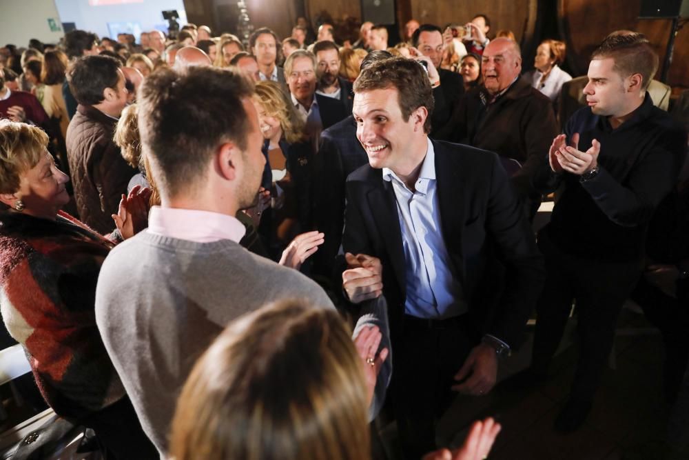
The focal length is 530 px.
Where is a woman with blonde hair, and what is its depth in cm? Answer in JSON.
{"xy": [284, 168], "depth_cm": 247.8}
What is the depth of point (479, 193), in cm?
158.2
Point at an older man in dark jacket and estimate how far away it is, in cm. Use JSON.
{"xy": [506, 119], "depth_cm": 256.8}
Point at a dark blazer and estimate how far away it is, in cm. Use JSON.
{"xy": [466, 238], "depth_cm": 160.6}
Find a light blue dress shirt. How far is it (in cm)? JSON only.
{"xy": [425, 247], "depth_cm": 165.4}
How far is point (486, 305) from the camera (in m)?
1.701
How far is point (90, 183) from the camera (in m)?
2.399
